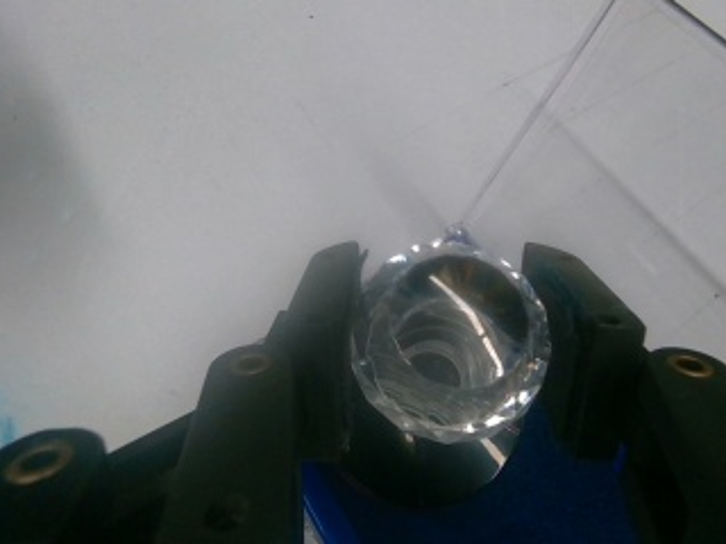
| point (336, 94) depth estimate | 21.1 cm |
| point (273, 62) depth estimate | 21.9 cm |
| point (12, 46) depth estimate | 22.3 cm |
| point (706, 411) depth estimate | 5.8 cm |
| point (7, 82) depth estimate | 21.4 cm |
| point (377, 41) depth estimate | 22.6 cm |
